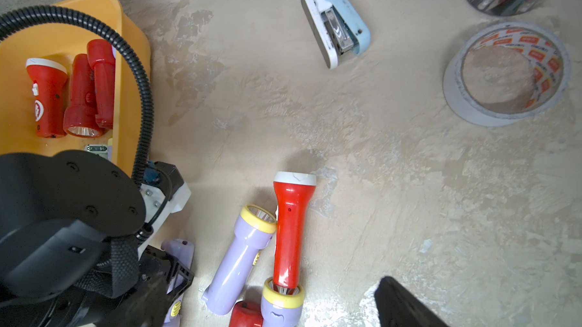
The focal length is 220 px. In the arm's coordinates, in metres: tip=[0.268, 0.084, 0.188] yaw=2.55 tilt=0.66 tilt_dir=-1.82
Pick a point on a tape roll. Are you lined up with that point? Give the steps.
Tape roll: at (506, 74)
Spot straight below the gripper: (311, 237)
Error right in the picture: about 0.209 m
Error up in the picture: about 0.164 m
Picture right, in the arm's axes = (cos(yaw), sin(yaw)) = (cos(2.55), sin(2.55)) = (-0.830, 0.558)
Picture up, in the arm's axes = (-sin(yaw), cos(yaw)) = (-0.558, -0.830)
Move = error right * picture right + error up * picture up = 0.209 * (-0.830, 0.558) + 0.164 * (-0.558, -0.830) = (-0.265, -0.019) m
Goal = tip + move = (0.268, 0.084) + (-0.265, -0.019) = (0.003, 0.065) m
Length of the move = sqrt((-0.265)^2 + (-0.019)^2) = 0.266 m
Lined up (within 0.02 m)? 0.266 >= 0.02, so no
